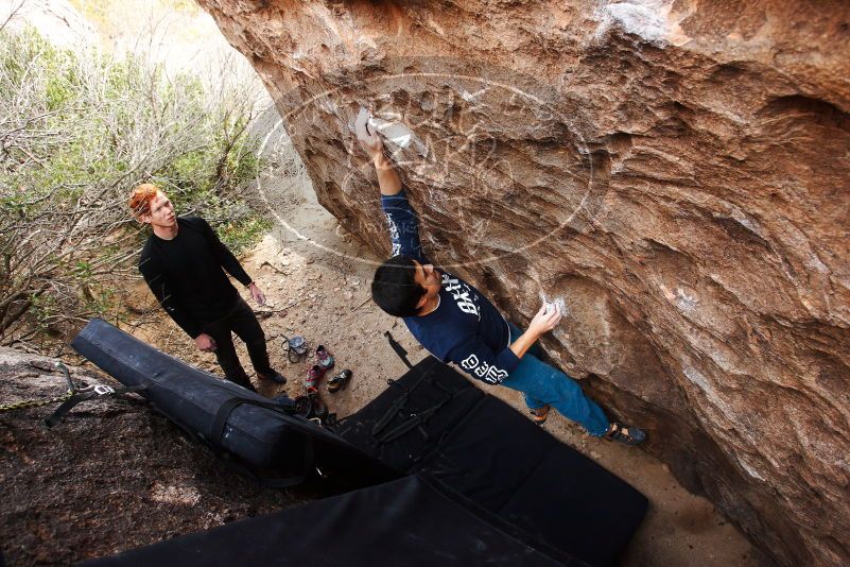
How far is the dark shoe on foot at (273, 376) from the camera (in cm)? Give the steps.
Opposite edges: (256, 373), (286, 382)
Physical span ≈ 25.0 cm
Span in pixels = √((286 − 256)² + (382 − 373)²) = 31 px
Focal length ≈ 520 px
Depth = focal length × physical span / span in pixels = 520 × 25.0 / 31 = 419.4 cm
